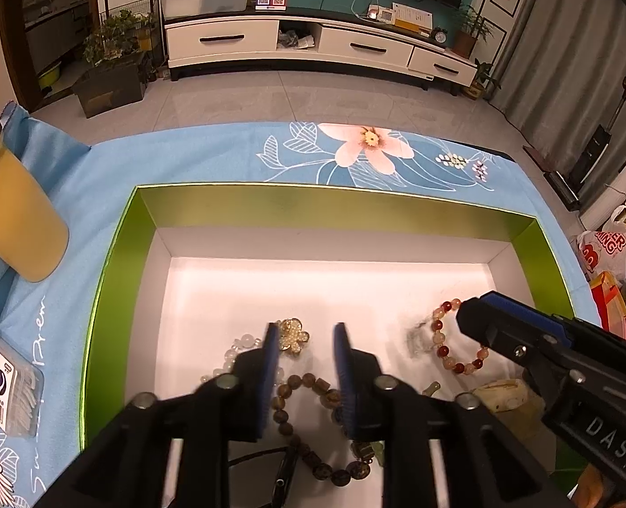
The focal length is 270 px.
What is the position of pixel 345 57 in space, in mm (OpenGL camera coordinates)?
(202, 1166, -1305)

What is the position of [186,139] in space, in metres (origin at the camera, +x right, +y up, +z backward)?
(-0.128, 0.118, -0.242)

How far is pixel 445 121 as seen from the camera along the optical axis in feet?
4.528

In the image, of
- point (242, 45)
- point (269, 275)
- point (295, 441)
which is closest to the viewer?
point (295, 441)

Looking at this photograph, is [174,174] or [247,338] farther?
[174,174]

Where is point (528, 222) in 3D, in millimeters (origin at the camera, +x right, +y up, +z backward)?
(168, 26, -164)

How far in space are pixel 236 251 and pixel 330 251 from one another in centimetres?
6.1

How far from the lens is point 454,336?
178mm

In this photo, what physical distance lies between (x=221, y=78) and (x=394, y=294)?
5.109ft

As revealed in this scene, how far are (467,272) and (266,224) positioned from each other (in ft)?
0.567

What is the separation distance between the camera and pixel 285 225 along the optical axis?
0.154 metres

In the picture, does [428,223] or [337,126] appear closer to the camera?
[428,223]

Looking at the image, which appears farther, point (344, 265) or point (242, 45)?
point (242, 45)

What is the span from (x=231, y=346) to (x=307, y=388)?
52 mm

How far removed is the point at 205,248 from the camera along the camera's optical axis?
167 millimetres

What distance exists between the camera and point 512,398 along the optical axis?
0.398 feet

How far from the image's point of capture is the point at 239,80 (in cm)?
123.6

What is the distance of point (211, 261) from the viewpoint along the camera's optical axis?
178mm

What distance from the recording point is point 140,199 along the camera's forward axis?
0.121 m

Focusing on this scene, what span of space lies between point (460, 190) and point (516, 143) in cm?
202.5

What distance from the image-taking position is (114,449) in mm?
41

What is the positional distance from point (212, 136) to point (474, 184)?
30.5 cm

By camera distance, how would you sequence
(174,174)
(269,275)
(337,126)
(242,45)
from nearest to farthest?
1. (269,275)
2. (174,174)
3. (337,126)
4. (242,45)
